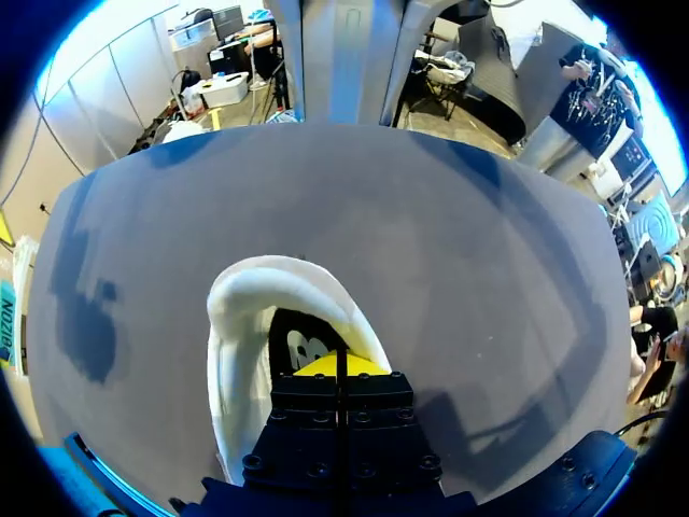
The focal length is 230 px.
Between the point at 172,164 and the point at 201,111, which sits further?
the point at 201,111

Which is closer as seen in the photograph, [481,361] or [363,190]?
[481,361]

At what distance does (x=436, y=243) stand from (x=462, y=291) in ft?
0.175

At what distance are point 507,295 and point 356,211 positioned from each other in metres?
0.185

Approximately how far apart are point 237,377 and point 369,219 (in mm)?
176

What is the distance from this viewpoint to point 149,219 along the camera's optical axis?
8.02 inches

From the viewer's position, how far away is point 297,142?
254mm

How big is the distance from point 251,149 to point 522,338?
391 mm

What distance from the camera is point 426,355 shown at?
172 millimetres

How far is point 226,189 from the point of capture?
22.3 centimetres

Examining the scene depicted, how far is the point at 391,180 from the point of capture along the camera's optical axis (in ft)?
0.782

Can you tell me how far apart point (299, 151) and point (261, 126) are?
9.0 cm

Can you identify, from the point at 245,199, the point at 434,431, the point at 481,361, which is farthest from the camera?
the point at 245,199

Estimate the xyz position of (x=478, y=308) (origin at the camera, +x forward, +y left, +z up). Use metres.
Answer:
(0.190, -0.131, -0.043)

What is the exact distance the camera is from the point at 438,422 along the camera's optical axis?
0.149 meters

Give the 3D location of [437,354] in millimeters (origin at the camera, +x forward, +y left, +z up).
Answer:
(172, -81, -78)

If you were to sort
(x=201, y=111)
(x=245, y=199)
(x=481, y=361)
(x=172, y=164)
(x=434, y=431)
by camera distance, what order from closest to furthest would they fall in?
(x=434, y=431), (x=481, y=361), (x=245, y=199), (x=172, y=164), (x=201, y=111)

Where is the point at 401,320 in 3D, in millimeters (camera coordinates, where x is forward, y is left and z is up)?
(182, -49, -47)

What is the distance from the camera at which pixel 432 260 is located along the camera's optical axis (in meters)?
0.205

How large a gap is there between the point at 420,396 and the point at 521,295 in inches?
6.35

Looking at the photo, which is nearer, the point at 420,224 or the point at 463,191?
the point at 420,224

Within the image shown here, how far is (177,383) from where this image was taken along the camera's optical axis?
144 millimetres

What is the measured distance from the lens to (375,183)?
23.5cm
